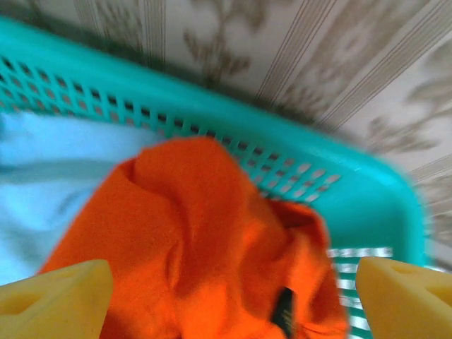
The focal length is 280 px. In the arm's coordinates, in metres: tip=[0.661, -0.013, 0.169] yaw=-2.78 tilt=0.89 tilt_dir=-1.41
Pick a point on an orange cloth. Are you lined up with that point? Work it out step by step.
Orange cloth: pixel (201, 253)
Spot straight below the gripper: (219, 274)
Error right in the picture ≈ -0.007 m
Error up in the picture ≈ 0.009 m
Picture right, in the arm's axes = (cos(yaw), sin(yaw)) = (cos(-2.78), sin(-2.78)) = (-0.935, -0.354)
Picture up, in the arm's axes = (-sin(yaw), cos(yaw)) = (0.354, -0.935)
Move = error right · picture right + error up · picture up = -0.007 · (-0.935, -0.354) + 0.009 · (0.354, -0.935) = (0.010, -0.006) m
New position = tip + move = (0.661, -0.013) + (0.010, -0.006) = (0.671, -0.019) m
Distance to move = √(0.010² + (-0.006)²) = 0.012 m
Lined up (within 0.02 m)? 0.012 < 0.02, so yes
